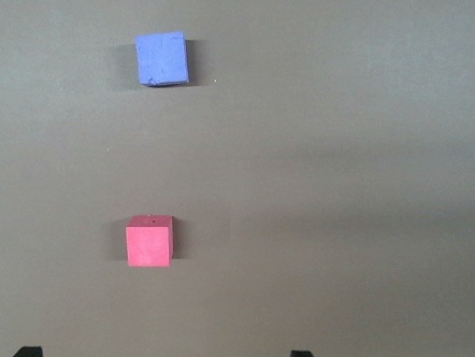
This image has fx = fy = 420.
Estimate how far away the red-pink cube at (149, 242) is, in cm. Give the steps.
Real size ≈ 7.6 cm
Opposite edges: (149, 215), (149, 266)
Size in pixels = 266 − 215 = 51 px
Depth = focal length × real size / size in pixels = 420 × 7.6 / 51 = 62.6 cm
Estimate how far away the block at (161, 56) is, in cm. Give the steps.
Real size ≈ 6.2 cm
Opposite edges: (159, 34), (164, 85)
Size in pixels = √((164 − 159)² + (85 − 34)²) = 51 px
Depth = focal length × real size / size in pixels = 420 × 6.2 / 51 = 51.1 cm
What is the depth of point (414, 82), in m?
0.58
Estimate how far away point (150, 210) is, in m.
0.64
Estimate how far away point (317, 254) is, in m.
0.65
